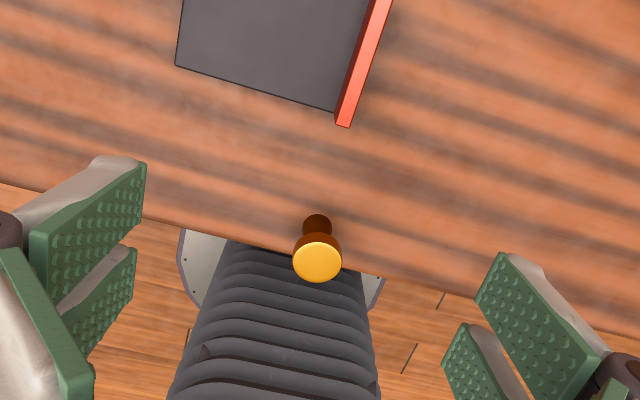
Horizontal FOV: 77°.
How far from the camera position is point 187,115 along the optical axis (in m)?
0.427

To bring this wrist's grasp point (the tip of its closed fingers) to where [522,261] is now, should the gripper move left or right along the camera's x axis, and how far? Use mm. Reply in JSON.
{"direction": "right", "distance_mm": 66}

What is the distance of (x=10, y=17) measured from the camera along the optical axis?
384 millimetres

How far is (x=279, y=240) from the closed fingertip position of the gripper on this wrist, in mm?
366

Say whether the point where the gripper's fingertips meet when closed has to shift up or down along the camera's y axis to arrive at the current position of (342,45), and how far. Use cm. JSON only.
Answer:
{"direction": "up", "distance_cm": 17.4}

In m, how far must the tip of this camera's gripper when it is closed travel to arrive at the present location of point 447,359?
0.060

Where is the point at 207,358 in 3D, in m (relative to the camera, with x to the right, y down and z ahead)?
(-0.152, 0.214, 0.542)

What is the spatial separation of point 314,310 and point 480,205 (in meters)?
0.329

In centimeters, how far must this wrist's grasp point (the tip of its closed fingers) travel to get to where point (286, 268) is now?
63.5

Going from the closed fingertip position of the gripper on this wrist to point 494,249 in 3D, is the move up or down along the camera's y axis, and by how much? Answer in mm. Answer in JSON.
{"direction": "down", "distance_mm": 37}

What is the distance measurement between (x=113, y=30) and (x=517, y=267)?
418 millimetres

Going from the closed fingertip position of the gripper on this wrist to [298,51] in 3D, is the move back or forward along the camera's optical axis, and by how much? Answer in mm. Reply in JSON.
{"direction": "forward", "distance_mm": 255}

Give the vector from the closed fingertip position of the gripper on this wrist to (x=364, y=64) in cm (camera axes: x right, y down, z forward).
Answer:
(4.2, -14.4, 21.9)

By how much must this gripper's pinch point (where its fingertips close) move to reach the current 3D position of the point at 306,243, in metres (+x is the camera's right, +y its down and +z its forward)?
(-0.011, 0.020, 0.276)

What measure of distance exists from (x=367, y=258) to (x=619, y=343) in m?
1.659

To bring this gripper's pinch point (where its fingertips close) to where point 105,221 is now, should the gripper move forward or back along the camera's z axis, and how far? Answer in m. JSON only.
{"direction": "back", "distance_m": 0.034}

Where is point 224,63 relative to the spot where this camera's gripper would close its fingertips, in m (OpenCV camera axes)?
(-0.091, -0.159, 0.259)

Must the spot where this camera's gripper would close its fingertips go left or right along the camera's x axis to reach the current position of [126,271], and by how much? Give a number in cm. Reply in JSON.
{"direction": "left", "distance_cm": 5.6}

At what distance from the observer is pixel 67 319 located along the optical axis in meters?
0.097

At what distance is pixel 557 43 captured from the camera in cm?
39.9
